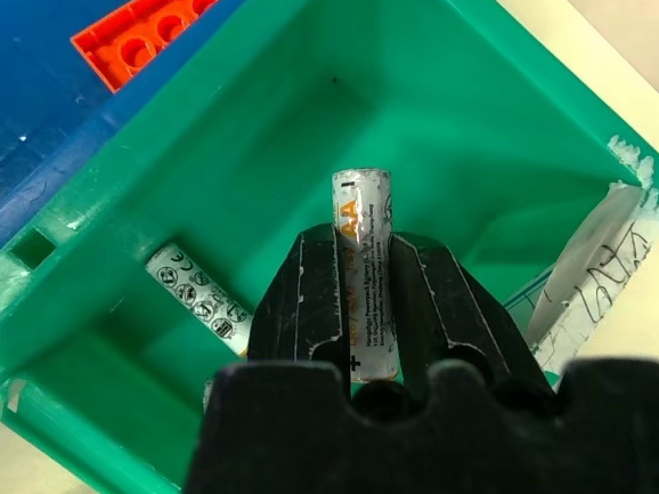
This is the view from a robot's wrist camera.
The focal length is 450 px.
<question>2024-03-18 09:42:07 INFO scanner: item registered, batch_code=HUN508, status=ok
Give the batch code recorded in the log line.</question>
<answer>The batch code is HUN508.</answer>
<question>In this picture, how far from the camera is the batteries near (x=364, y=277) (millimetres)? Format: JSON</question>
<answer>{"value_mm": 100}</answer>
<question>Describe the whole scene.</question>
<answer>A black two-fingered gripper reaches over a green plastic bin and grips a worn white battery with orange lettering. Another white battery printed with small black symbols lies in the bin to the left. A blue surface with an orange-red toy brick is at the top left, and a torn white label with handwriting is on the bin's right edge.</answer>
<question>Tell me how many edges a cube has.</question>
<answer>A cube has 12 edges.</answer>
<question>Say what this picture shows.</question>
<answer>A black gripper holds a white AA battery over a green plastic bin in which another battery is lying.</answer>
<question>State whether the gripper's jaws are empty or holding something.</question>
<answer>The gripper's jaws are holding a battery.</answer>
